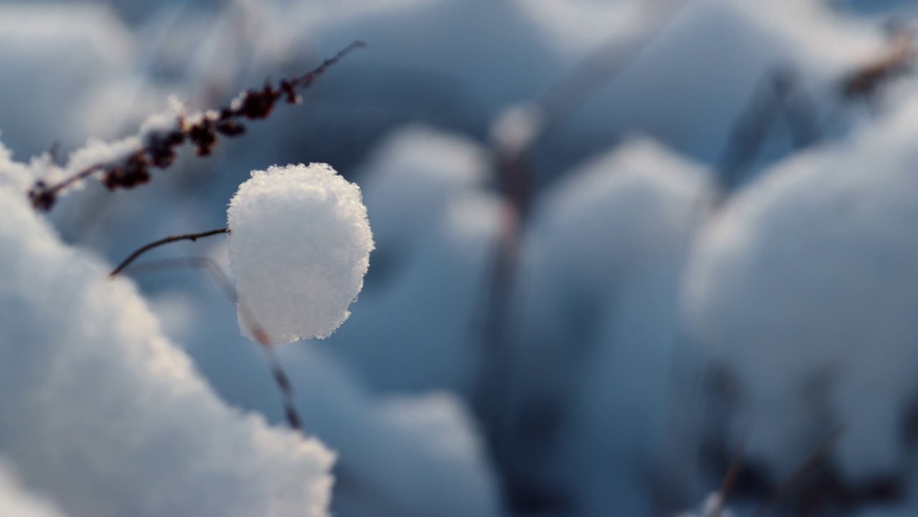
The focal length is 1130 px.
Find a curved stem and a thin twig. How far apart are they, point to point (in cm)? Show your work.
Curved stem: pixel (161, 243), depth ≈ 19.6 cm
Thin twig: pixel (191, 133), depth ≈ 20.1 cm
Gap in the image plane ≈ 2.0 cm
Depth gap = 20.1 - 19.6 = 0.5 cm
Total distance = √(gap in the image plane² + depth gap²) = √(2.0² + 0.5²) = 2.1 cm
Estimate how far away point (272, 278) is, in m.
0.173
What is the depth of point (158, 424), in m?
0.194
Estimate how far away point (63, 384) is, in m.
0.187
